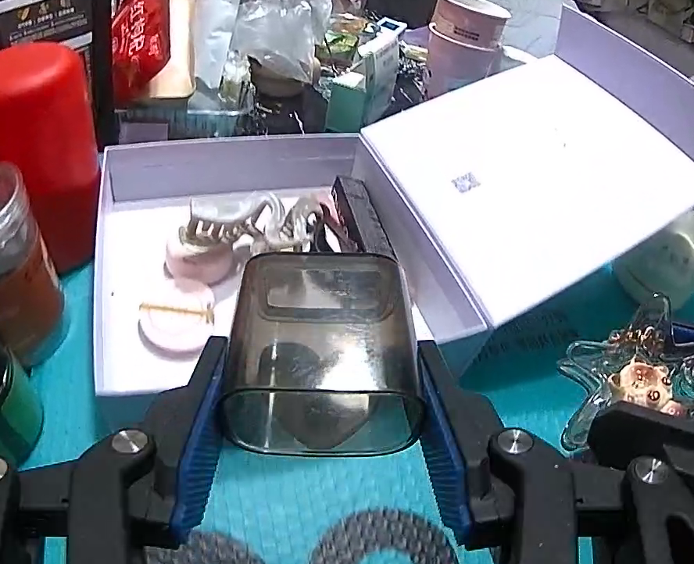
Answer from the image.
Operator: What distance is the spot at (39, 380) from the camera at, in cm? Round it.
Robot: About 26 cm.
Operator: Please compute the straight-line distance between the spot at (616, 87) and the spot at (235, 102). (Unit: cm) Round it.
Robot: It's about 37 cm.
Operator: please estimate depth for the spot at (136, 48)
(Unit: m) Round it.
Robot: Estimated at 0.38 m.
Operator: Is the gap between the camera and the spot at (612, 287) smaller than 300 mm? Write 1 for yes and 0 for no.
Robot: 0
